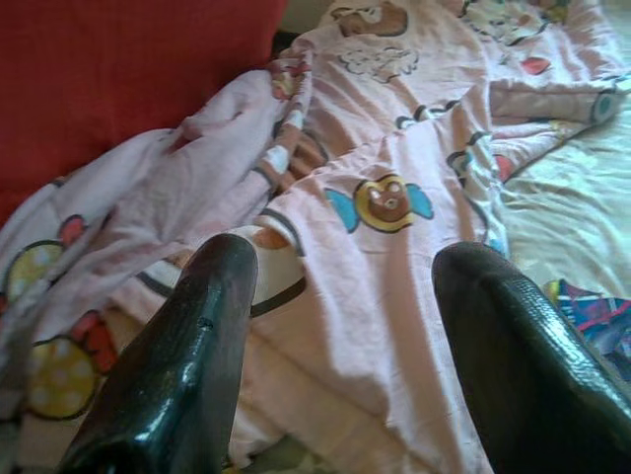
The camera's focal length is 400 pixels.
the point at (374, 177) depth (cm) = 43.5
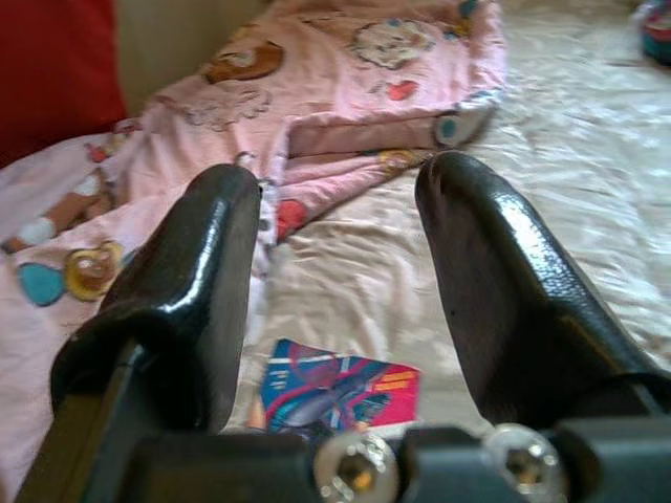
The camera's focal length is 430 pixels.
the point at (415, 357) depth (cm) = 42.9
